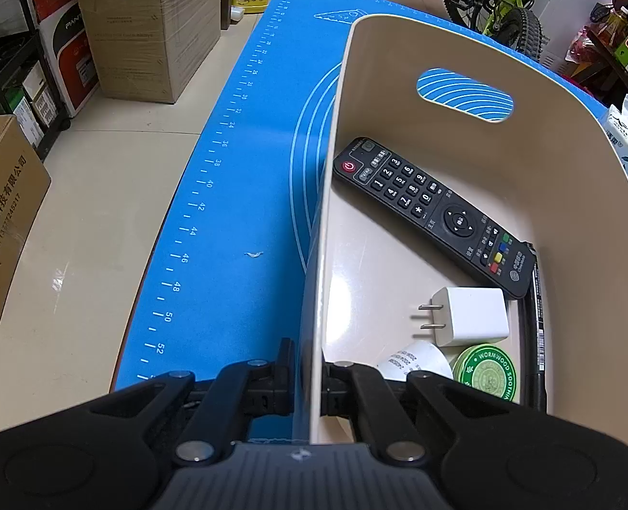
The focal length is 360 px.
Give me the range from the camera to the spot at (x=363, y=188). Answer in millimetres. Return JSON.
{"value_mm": 246}
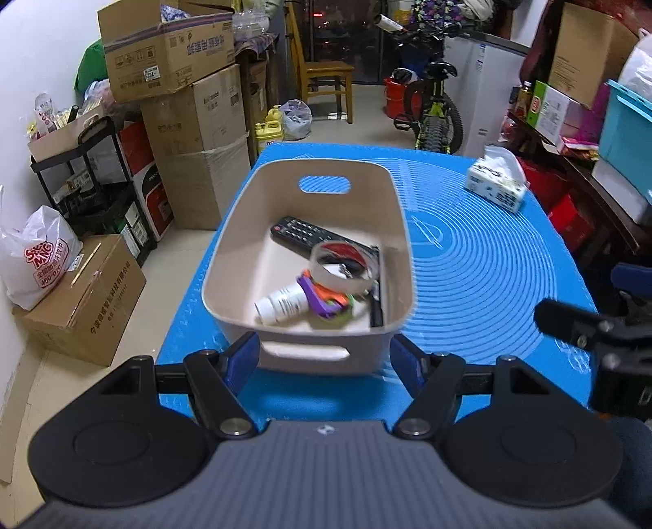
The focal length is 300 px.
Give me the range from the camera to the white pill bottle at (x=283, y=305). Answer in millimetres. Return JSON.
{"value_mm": 369}
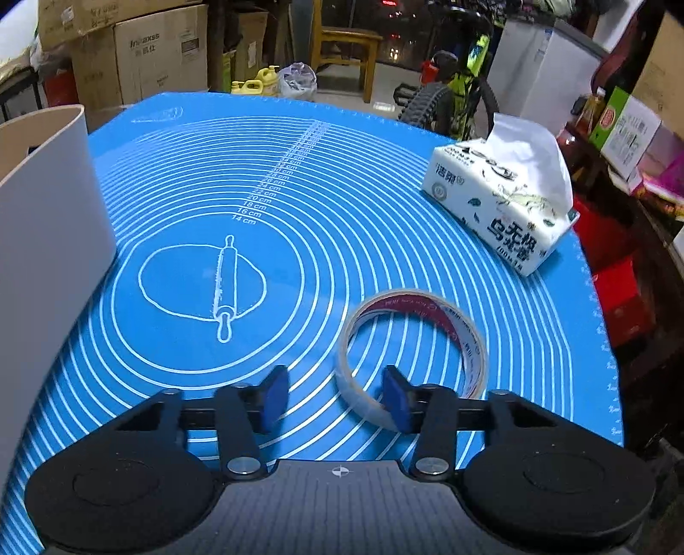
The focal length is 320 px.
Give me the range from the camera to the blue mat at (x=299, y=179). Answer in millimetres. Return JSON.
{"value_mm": 286}
